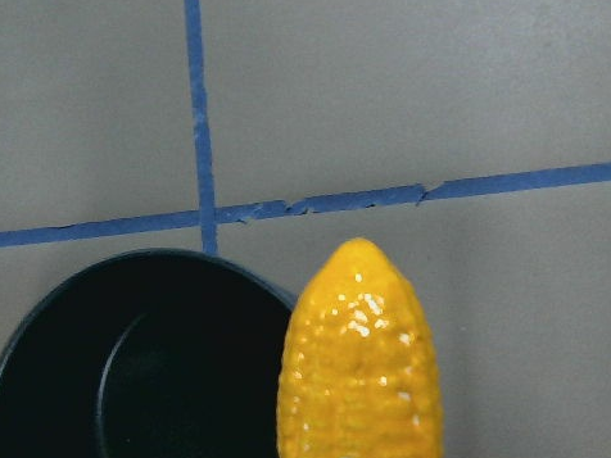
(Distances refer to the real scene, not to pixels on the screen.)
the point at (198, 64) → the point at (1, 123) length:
14.0 centimetres
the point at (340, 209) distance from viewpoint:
34.5 centimetres
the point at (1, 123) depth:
39.6 centimetres
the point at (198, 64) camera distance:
37.4 centimetres
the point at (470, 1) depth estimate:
34.7 centimetres
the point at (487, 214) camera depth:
32.9 centimetres
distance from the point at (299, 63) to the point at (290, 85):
1.4 centimetres
